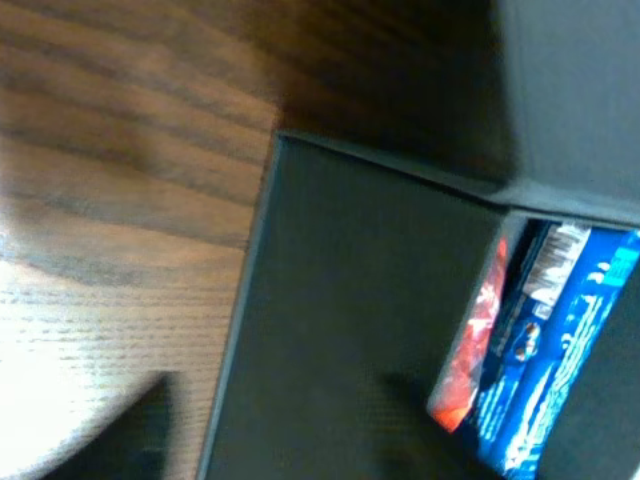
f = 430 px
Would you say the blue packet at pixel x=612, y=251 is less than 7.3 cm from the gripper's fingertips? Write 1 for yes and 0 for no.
0
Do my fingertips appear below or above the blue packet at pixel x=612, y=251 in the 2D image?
below
